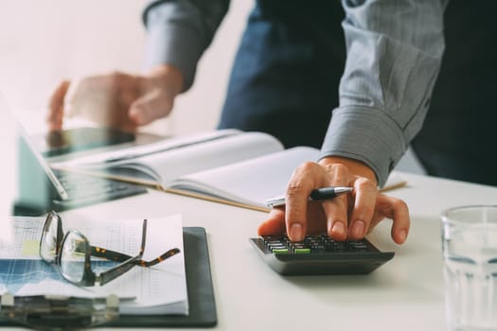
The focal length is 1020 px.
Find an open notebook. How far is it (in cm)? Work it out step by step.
Pixel: (204, 166)
Endpoints: (51, 164), (395, 183)
Size in the image = sqrt((395 - 51)**2 + (183 - 164)**2) = 345 px
Physical size ~ 42.5 cm
Depth = focal length * physical size / size in the image = 1020 * 42.5 / 345 = 125.7 cm
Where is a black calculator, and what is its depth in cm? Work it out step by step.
Pixel: (318, 255)
Endpoints: (256, 250), (392, 257)
Size in the image = sqrt((392 - 256)**2 + (257 - 250)**2) = 136 px
Physical size ~ 12.2 cm
Depth = focal length * physical size / size in the image = 1020 * 12.2 / 136 = 91.5 cm
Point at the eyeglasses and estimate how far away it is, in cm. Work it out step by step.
Pixel: (82, 252)
Endpoints: (40, 246), (176, 253)
Size in the image = sqrt((176 - 40)**2 + (253 - 246)**2) = 136 px
Physical size ~ 11.8 cm
Depth = focal length * physical size / size in the image = 1020 * 11.8 / 136 = 88.5 cm
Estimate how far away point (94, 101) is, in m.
1.551
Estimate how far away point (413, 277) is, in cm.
92.6
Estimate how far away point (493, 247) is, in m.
0.786
